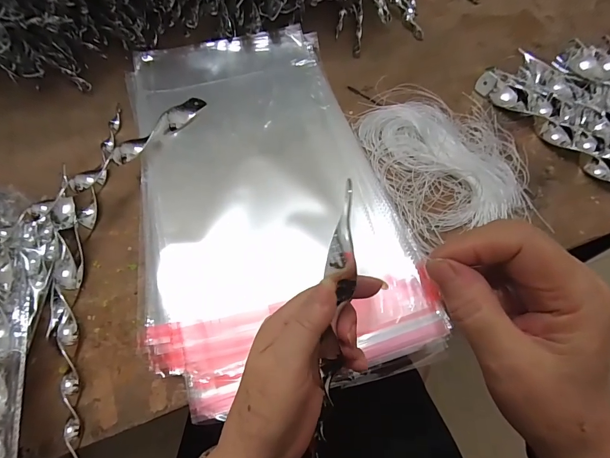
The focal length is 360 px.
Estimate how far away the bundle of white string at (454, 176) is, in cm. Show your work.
Opposite edges: (411, 100), (473, 228)
Actual size ~ 16.0 cm
Apparent size = sqrt((473 - 411)**2 + (228 - 100)**2) = 142 px
Distance from the camera = focal length * actual size / apparent size = 360 * 16.0 / 142 = 40.6 cm
